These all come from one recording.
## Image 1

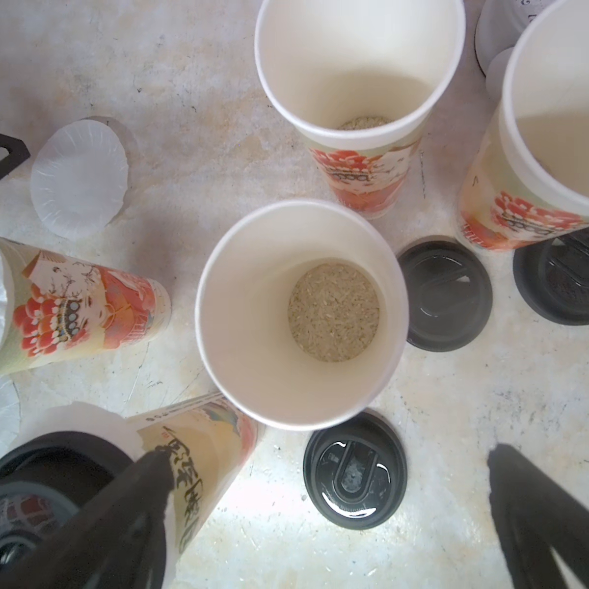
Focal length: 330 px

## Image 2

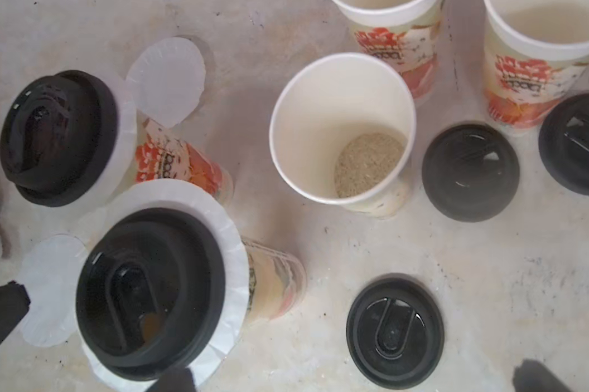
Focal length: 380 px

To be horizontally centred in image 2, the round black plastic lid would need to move left.
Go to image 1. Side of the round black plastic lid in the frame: right.
